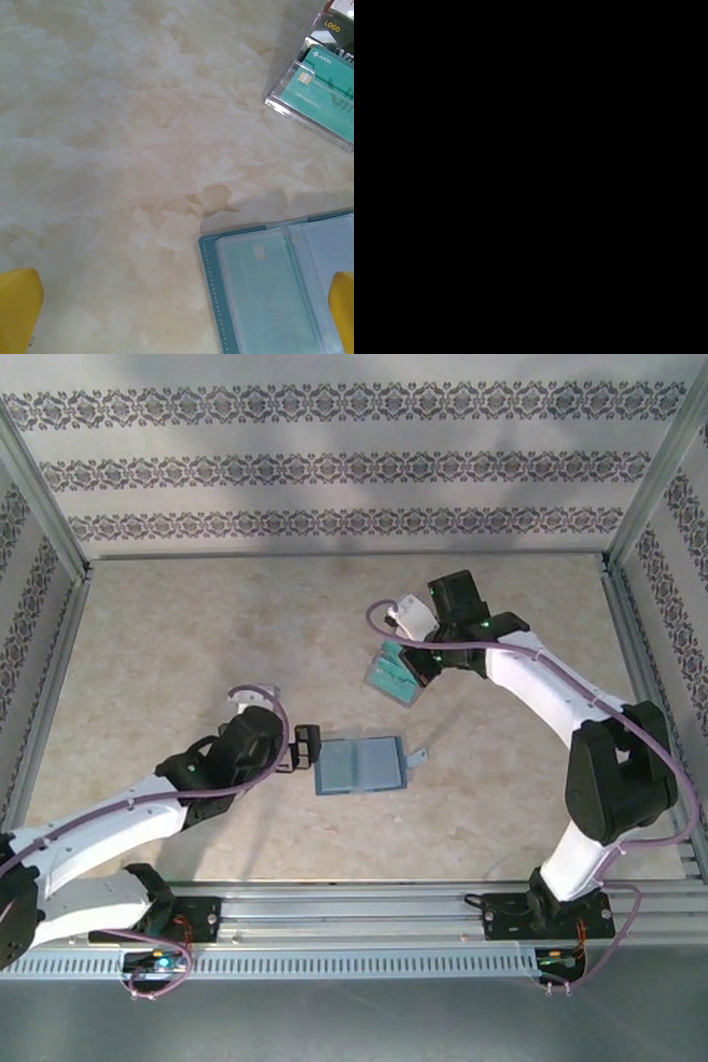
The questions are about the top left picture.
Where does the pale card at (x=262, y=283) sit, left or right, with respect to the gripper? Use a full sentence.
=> With the gripper as reference, the pale card at (x=262, y=283) sits to the right.
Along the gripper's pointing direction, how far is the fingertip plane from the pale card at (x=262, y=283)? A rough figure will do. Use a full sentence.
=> The forward offset of the pale card at (x=262, y=283) from the gripper's fingertips along the gripper's pointing direction is 9cm.
